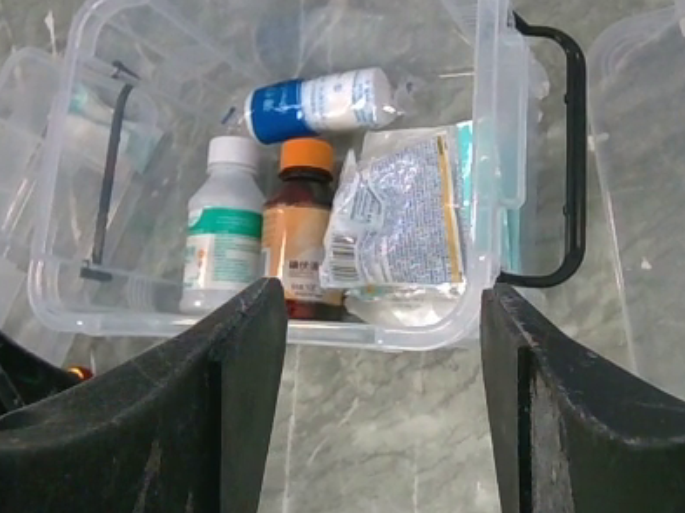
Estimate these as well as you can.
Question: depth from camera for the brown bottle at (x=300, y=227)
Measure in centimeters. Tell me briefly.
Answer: Measured from the camera, the brown bottle at (x=300, y=227) is 35.4 centimeters away.

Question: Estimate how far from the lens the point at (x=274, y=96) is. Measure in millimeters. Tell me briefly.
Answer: Along the camera's viewing axis, the point at (x=274, y=96) is 387 millimeters out.

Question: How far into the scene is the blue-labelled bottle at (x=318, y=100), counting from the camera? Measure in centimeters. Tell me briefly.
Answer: The depth of the blue-labelled bottle at (x=318, y=100) is 37.5 centimeters.

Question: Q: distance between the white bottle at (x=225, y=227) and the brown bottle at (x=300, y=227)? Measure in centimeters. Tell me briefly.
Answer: Going straight from the white bottle at (x=225, y=227) to the brown bottle at (x=300, y=227) covers 4.7 centimeters.

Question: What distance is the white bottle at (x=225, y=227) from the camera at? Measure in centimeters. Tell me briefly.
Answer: The white bottle at (x=225, y=227) lies at roughly 37.6 centimeters from the camera.

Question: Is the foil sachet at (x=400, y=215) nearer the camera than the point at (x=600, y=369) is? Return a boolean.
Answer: False

